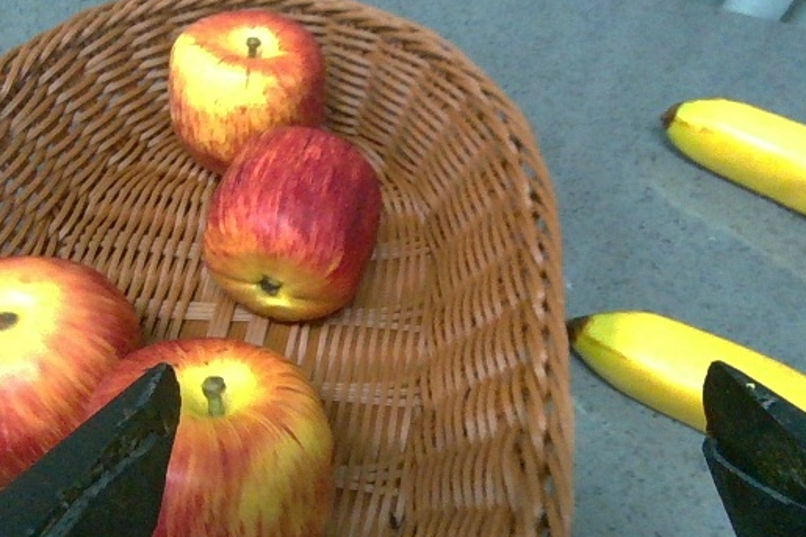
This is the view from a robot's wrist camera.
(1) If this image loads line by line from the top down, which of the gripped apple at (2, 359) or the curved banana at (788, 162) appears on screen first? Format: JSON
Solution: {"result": "the curved banana"}
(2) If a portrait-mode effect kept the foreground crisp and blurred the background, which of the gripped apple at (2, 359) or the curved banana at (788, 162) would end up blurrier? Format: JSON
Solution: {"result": "the curved banana"}
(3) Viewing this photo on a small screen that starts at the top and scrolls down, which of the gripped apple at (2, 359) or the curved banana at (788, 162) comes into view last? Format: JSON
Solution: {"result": "the gripped apple"}
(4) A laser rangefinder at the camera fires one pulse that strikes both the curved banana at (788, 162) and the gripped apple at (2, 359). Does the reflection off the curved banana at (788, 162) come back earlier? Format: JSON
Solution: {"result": "no"}
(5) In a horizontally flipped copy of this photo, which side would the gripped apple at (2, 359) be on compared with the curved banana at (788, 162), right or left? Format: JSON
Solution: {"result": "right"}
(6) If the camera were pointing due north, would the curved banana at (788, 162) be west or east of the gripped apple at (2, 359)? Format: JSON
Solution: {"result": "east"}
